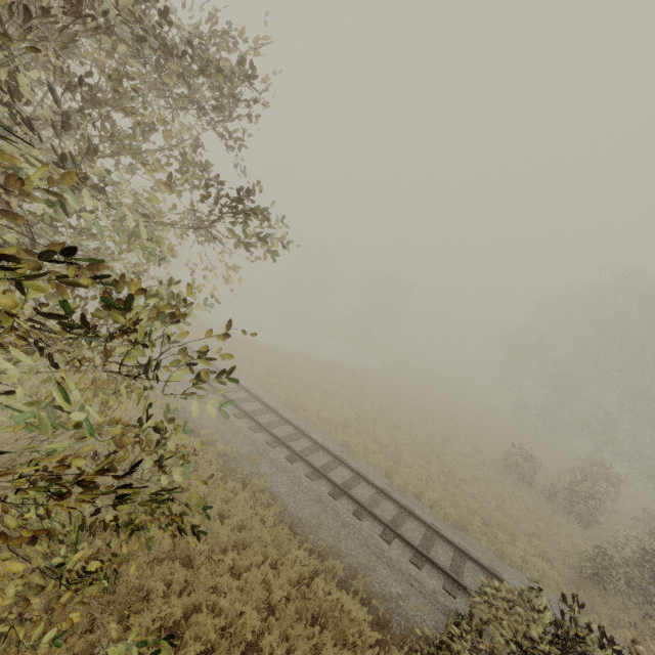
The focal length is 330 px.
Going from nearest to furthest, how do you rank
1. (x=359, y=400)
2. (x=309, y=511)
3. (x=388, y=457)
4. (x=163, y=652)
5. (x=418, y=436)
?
(x=163, y=652), (x=309, y=511), (x=388, y=457), (x=418, y=436), (x=359, y=400)

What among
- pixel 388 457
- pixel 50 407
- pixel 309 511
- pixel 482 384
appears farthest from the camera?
pixel 482 384

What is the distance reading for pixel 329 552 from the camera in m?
8.85

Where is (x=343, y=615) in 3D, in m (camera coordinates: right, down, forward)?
(0.36, 6.58, 7.48)

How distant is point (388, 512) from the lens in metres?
11.1

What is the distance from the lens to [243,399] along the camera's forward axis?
48.4 feet

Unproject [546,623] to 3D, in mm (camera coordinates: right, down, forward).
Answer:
(4034, 5471, 6047)

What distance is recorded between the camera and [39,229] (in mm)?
3598

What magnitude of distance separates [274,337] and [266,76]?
29508 millimetres

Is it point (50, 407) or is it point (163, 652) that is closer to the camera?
point (50, 407)

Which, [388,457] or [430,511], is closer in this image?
[430,511]

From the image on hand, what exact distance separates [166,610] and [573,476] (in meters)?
20.2

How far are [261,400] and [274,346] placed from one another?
14.2 m

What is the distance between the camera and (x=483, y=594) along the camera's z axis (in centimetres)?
690

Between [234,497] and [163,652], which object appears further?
[234,497]

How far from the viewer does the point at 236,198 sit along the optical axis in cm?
297

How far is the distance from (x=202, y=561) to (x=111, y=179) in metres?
8.23

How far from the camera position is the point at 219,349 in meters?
2.31

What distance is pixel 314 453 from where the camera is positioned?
12828mm

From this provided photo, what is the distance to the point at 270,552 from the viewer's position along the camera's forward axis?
27.1 feet

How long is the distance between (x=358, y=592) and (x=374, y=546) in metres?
1.42

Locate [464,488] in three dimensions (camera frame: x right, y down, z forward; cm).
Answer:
(655, 773, 1571)
